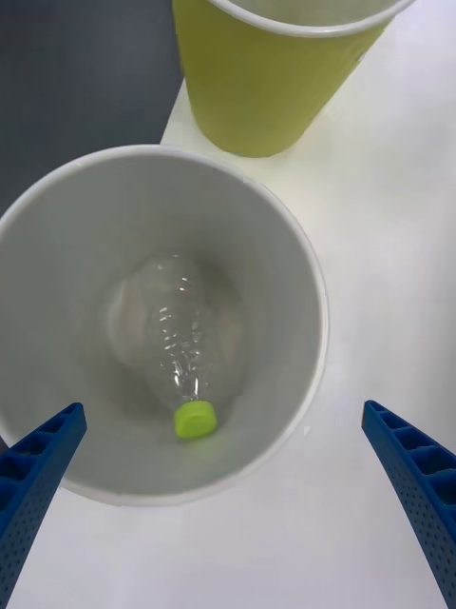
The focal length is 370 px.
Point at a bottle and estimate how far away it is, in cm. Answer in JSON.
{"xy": [163, 322], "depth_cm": 41.6}
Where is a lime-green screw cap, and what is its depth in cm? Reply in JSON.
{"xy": [199, 417], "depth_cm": 29.8}
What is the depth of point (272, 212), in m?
0.23
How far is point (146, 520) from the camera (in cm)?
42.6
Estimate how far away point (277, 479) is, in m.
0.44
